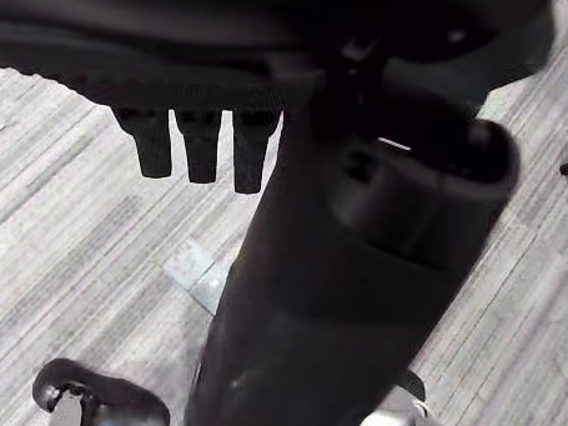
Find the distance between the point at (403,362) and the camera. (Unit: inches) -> 3.0 inches.
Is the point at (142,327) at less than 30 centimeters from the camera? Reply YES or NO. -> NO.
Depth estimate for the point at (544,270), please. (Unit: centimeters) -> 70.1 centimeters.
